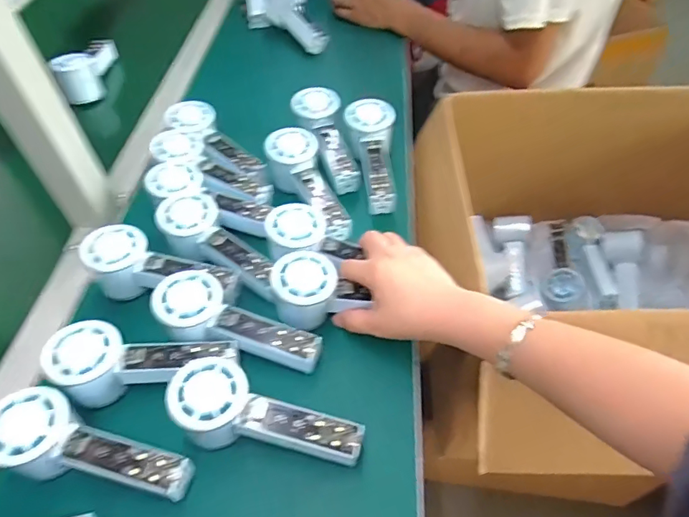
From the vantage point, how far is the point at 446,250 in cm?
52.2

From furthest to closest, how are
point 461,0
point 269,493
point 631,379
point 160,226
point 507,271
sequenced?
1. point 461,0
2. point 507,271
3. point 160,226
4. point 269,493
5. point 631,379

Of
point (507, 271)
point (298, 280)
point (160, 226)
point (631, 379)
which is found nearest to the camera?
point (631, 379)

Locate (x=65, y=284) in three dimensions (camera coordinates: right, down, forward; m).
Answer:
(-0.298, 0.028, 0.513)

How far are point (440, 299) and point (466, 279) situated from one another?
73 millimetres

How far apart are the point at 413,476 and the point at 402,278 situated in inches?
6.34

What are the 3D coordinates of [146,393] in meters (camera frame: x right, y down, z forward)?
(-0.189, 0.128, 0.456)

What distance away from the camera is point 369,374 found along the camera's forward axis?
438 millimetres

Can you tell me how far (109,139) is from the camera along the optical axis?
81.6 cm

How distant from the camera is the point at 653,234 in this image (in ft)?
2.59

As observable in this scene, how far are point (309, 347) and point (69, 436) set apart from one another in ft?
0.65

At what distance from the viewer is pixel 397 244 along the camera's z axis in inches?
18.19

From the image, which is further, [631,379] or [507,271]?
[507,271]

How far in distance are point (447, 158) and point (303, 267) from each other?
0.846 feet

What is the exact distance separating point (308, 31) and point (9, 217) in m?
1.16

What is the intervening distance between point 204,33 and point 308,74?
0.793 ft

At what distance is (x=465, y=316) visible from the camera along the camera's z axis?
400mm

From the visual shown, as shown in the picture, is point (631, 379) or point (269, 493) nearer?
point (631, 379)

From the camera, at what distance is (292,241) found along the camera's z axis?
1.527 ft

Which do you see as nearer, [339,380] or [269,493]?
[269,493]

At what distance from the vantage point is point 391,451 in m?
0.39

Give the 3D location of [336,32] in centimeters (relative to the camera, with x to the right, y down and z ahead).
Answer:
(-1.4, -39.4, 83.4)

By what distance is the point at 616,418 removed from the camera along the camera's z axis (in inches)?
13.59
